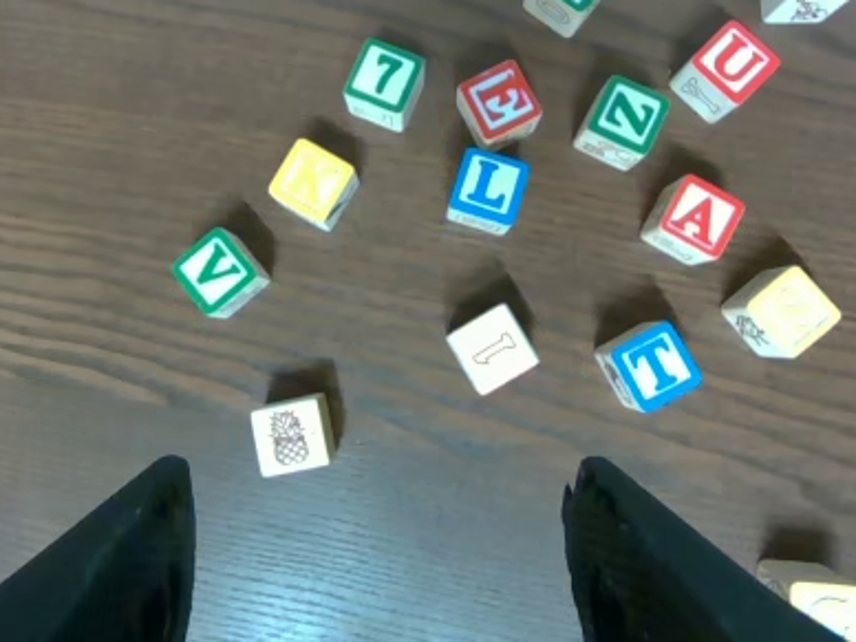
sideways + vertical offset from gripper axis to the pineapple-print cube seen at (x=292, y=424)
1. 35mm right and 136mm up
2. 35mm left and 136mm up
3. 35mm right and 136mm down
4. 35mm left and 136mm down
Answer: 4. 35mm left and 136mm down
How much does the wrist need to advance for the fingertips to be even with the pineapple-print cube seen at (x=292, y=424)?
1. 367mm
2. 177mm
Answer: 2. 177mm
